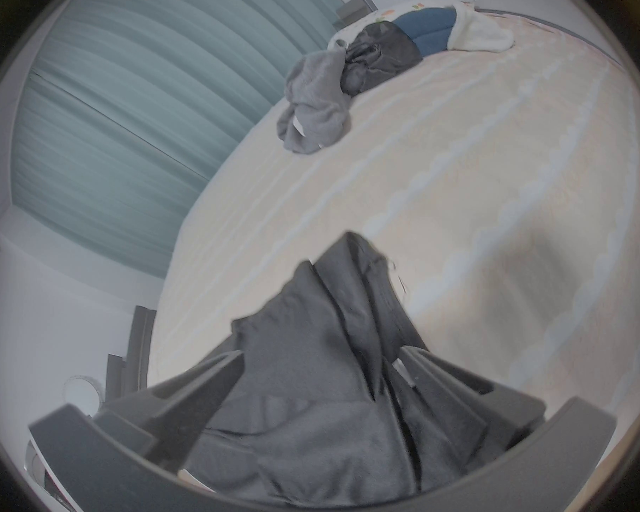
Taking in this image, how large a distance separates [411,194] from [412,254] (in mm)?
58

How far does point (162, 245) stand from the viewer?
168.6cm

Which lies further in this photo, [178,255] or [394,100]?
[178,255]

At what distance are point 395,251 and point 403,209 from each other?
41 mm

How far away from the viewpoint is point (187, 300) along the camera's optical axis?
1.466ft

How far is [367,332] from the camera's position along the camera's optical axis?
124 mm

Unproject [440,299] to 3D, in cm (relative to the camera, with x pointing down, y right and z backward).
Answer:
(2.9, 8.2, -10.9)

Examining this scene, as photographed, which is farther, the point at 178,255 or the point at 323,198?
the point at 178,255

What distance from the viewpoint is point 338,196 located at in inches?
8.23

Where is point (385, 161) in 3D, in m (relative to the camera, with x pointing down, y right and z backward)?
(-0.106, 0.073, -0.185)

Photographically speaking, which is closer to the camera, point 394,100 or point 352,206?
point 352,206

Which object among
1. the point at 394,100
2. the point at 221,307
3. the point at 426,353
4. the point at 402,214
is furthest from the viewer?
the point at 221,307

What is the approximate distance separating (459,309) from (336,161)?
229mm

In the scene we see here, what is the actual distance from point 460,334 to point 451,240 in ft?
0.217

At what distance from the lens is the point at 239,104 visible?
98.3 cm

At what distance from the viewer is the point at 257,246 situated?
283 millimetres

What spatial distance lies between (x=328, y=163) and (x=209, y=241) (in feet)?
1.438

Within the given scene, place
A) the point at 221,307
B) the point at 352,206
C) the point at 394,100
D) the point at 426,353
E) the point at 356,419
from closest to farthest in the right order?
the point at 426,353 → the point at 356,419 → the point at 352,206 → the point at 394,100 → the point at 221,307

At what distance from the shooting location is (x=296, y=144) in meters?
0.298

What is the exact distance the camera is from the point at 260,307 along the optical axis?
0.215 meters

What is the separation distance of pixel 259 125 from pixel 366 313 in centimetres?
110.7

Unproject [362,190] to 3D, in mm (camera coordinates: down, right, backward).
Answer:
(-71, 46, -190)

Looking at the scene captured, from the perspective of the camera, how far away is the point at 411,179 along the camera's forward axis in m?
0.157
